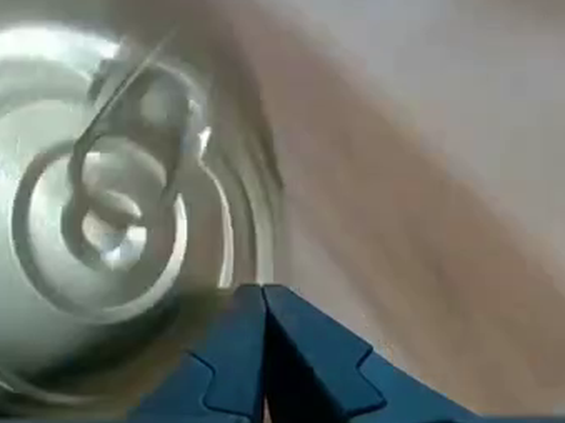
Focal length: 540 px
### How far back from the lens is the spot at pixel [282, 37]?
175 millimetres.

### How far back from the lens is the spot at pixel [414, 104]?
160 millimetres.

### How far back from the lens is the spot at pixel [90, 322]?
127 millimetres.

### How far back from the lens is the spot at pixel [27, 313]?
127 millimetres.

